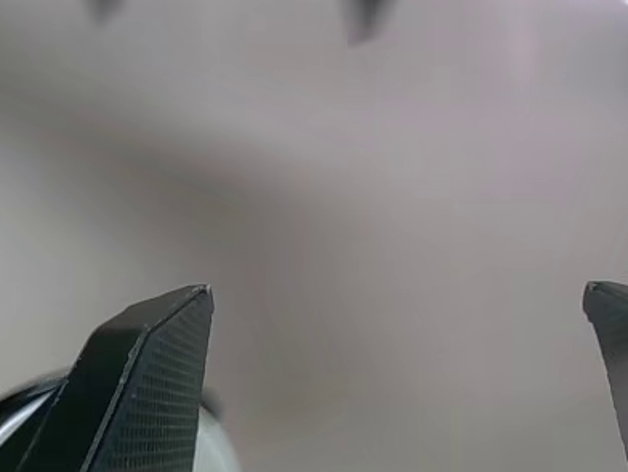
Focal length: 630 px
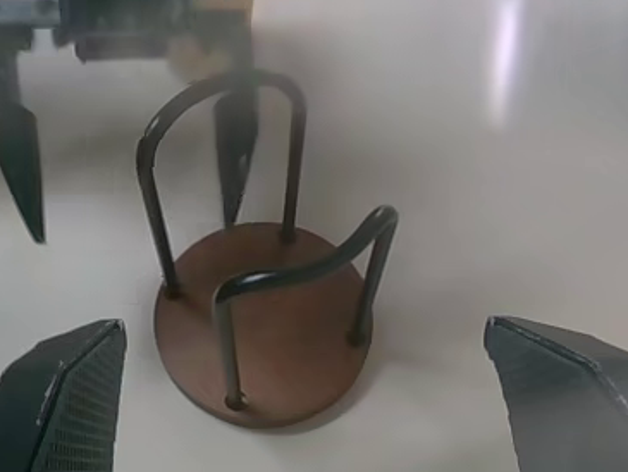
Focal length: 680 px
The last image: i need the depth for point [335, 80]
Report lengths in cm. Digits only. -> 40.9
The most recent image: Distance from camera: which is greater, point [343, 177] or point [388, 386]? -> point [343, 177]
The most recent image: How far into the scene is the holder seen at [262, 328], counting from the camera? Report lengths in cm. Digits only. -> 31.6
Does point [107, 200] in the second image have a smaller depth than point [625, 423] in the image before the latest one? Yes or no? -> no
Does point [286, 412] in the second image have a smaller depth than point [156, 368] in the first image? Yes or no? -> no
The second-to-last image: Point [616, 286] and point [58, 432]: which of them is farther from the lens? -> point [616, 286]
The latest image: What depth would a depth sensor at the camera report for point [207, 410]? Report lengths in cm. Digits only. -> 30.0
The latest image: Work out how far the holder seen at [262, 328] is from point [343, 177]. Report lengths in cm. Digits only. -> 10.0
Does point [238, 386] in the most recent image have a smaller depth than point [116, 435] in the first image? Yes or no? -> no
